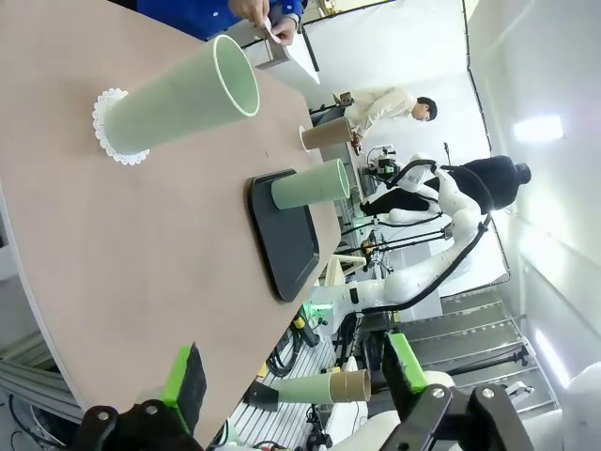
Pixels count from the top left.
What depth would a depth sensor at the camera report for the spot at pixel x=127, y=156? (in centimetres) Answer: 35.2
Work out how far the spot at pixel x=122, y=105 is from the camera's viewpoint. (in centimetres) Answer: 30.8
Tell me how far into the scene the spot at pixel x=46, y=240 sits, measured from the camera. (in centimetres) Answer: 23.4
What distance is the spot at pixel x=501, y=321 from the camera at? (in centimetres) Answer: 343.4
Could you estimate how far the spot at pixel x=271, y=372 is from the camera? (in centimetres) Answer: 85.5
